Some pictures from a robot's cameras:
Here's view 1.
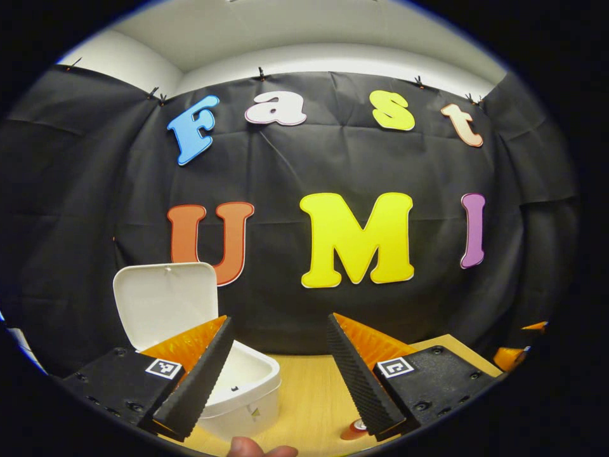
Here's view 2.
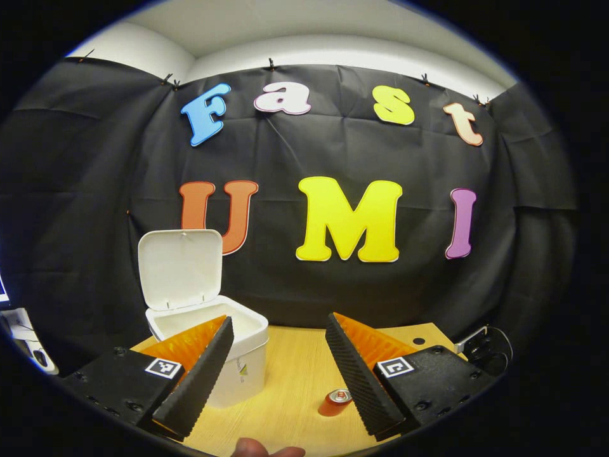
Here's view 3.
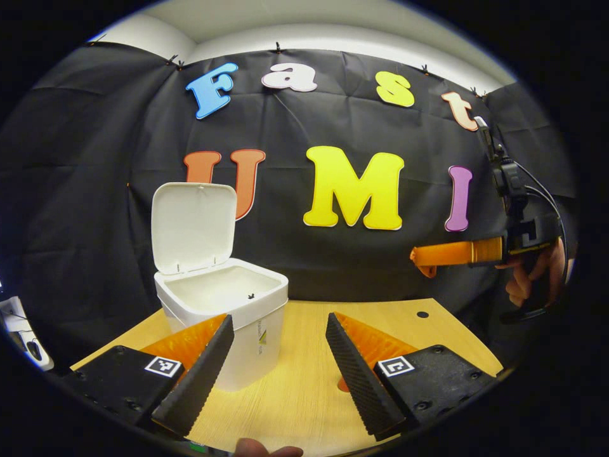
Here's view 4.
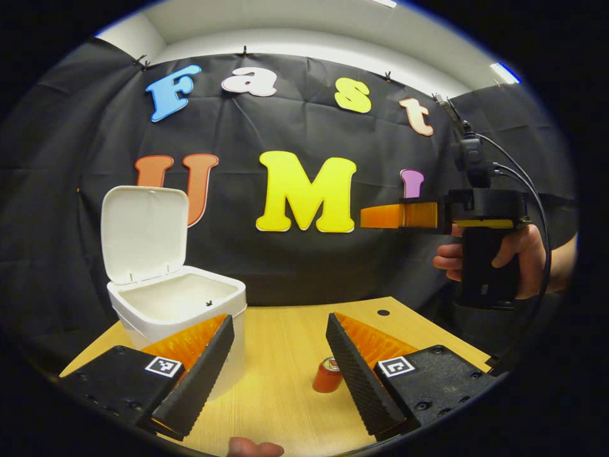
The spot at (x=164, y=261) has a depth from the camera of 13.8 inches.
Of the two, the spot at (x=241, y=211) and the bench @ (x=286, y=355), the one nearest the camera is the bench @ (x=286, y=355).
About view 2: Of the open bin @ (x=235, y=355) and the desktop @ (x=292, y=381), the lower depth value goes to the open bin.
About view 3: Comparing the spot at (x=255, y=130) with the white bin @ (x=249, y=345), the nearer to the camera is the white bin @ (x=249, y=345).
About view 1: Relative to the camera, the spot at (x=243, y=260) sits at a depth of 22.4 inches.
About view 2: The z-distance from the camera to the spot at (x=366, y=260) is 25.0 inches.
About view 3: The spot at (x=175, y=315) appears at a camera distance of 9.6 inches.
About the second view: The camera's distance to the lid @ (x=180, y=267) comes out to 13.8 inches.
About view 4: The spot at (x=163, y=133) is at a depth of 21.3 inches.
